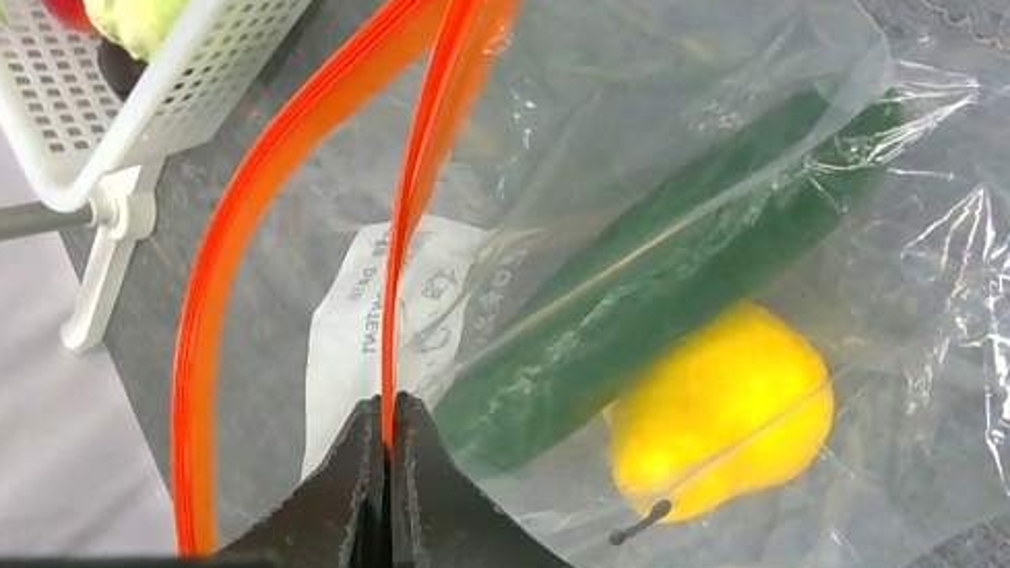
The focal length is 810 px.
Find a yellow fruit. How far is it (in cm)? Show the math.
Position in the image: (730, 416)
Endpoints: (621, 487), (818, 355)
Apparent size = sqrt((818 - 621)**2 + (487 - 355)**2) = 237 px
Actual size ~ 7.6 cm
Depth = focal length * actual size / apparent size = 810 * 7.6 / 237 = 26.0 cm
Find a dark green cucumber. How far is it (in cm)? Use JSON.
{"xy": [744, 209], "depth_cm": 25.9}
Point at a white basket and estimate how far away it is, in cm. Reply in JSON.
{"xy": [65, 122], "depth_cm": 46.9}
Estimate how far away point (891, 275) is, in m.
0.279
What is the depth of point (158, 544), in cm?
72.0
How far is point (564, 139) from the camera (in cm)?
36.1
